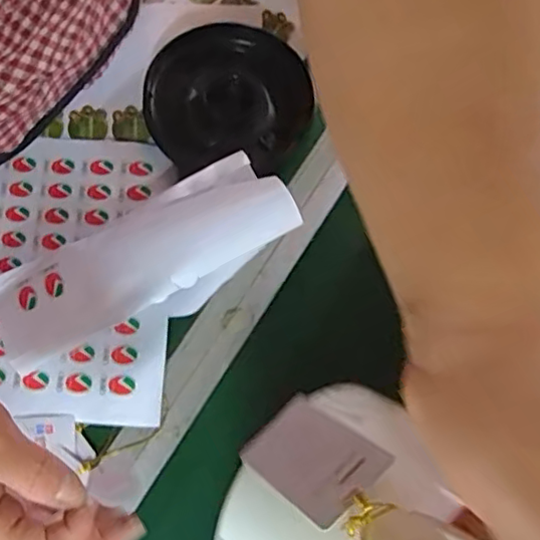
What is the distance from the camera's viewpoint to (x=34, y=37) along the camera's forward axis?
0.335 m

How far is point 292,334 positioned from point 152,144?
0.195 m

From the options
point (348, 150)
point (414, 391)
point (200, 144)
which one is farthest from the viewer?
point (200, 144)

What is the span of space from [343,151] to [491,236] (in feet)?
0.245

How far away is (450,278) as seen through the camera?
0.231m

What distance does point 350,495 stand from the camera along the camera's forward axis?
11.88 inches

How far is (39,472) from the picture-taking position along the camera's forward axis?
0.269 meters

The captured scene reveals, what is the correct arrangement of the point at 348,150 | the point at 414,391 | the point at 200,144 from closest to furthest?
the point at 414,391
the point at 348,150
the point at 200,144

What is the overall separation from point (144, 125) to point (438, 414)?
36.7 centimetres

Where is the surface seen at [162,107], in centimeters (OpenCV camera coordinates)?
(-9.3, -13.7, 50.6)

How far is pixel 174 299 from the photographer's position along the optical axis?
45.4 centimetres

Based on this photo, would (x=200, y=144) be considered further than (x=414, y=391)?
Yes

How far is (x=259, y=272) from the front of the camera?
499 mm

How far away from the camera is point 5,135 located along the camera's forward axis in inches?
15.25

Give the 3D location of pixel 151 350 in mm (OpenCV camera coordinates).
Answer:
(-91, 60, 448)

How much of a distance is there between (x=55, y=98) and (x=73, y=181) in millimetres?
87

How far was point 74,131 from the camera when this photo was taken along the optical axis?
19.60 inches

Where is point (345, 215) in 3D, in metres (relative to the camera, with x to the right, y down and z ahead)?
(0.055, -0.045, 0.512)

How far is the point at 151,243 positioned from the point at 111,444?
0.148m

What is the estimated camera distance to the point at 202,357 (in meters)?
0.467

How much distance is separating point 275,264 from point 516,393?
1.011 feet
